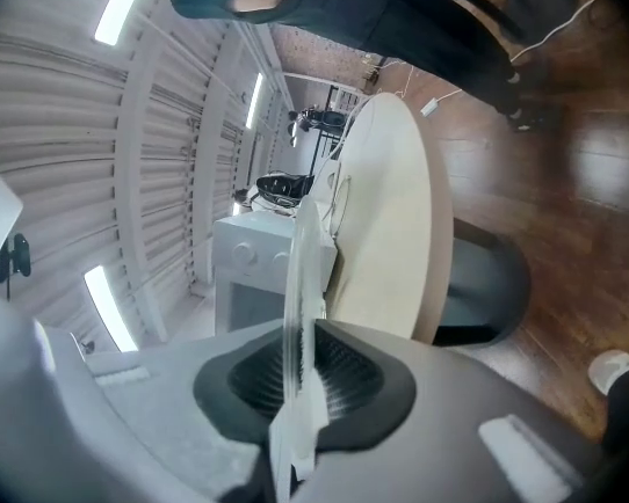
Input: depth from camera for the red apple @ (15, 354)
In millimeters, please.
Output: I don't see any red apple in this image.
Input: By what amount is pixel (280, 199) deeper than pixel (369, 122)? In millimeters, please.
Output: around 1093 mm
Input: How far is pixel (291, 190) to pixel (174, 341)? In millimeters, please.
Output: around 3022 mm
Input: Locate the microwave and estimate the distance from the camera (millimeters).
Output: (264, 263), 289 mm
